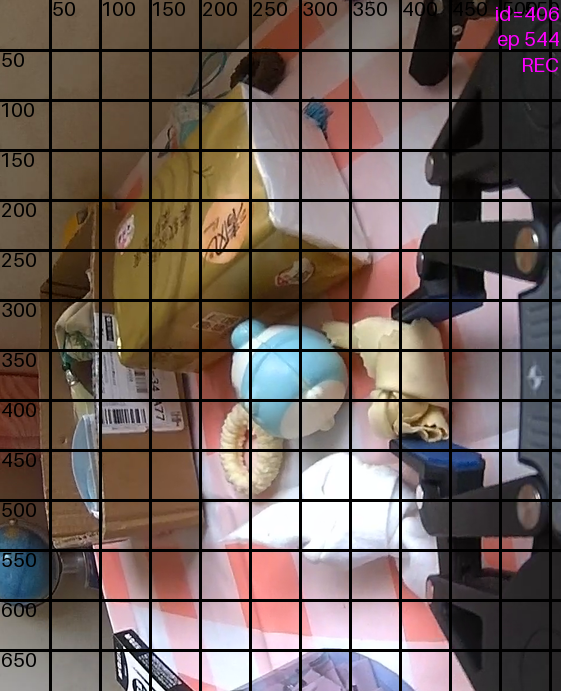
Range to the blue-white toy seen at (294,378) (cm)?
16.3 cm
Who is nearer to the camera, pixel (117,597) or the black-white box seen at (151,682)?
the black-white box seen at (151,682)
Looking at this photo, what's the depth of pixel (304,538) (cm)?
15.0 cm
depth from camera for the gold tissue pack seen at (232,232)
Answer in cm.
16.2 cm
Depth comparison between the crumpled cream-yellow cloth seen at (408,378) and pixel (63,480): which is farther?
pixel (63,480)
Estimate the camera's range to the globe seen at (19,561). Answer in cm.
76.5 cm
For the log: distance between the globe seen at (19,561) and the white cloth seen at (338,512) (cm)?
96.6 cm
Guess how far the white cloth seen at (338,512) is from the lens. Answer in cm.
14.7 cm
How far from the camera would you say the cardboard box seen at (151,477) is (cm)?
23.5 cm
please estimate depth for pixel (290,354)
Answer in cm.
16.7 cm
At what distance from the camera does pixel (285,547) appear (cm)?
15.2 cm
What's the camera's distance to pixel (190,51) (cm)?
30.5 cm
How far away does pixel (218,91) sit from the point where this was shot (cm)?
30.6 cm
